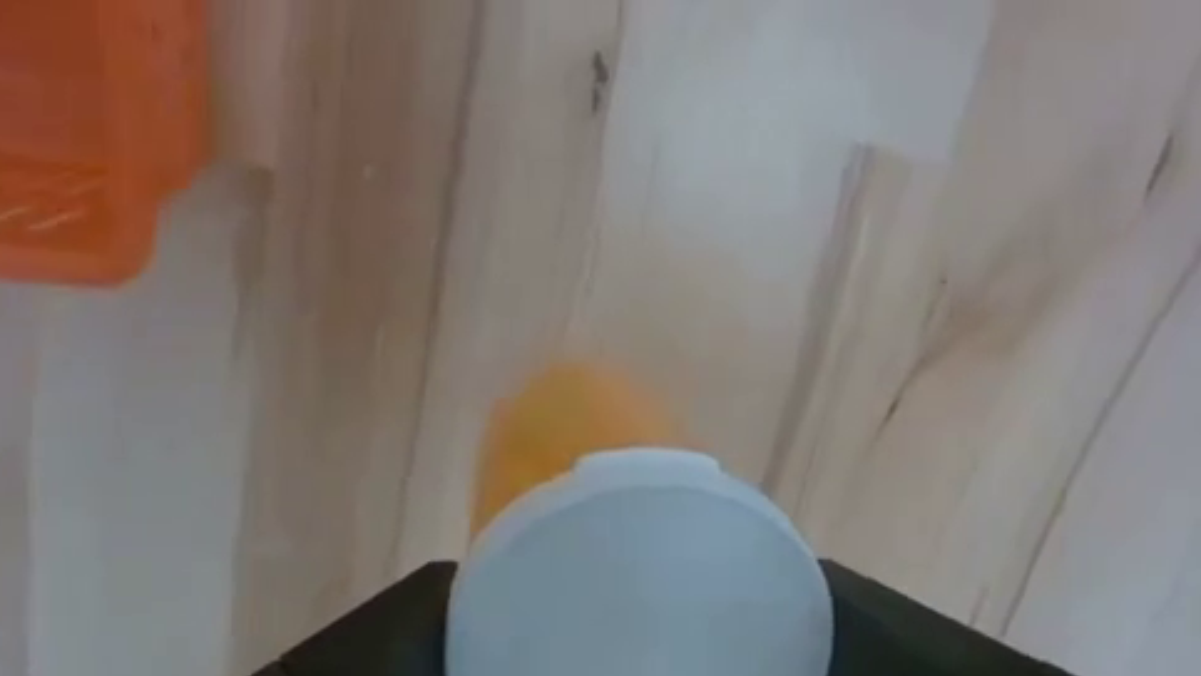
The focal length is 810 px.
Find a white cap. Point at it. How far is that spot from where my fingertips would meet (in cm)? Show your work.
Where the fingertips would meet: pixel (631, 588), depth ~ 10.9 cm
White cap: pixel (640, 634), depth ~ 8.9 cm
Forward = object depth - fingertip depth = 8.9 - 10.9 = -2.0 cm
Right of the fingertips ~ -0.1 cm
Down from the fingertips ~ 0.2 cm
Straight-line distance = sqrt(forward**2 + right**2 + down**2) = sqrt((-2.0)**2 + (-0.1)**2 + 0.2**2) = 2.0 cm
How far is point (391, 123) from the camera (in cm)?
15.5
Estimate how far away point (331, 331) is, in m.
0.166
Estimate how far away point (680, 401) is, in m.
0.175
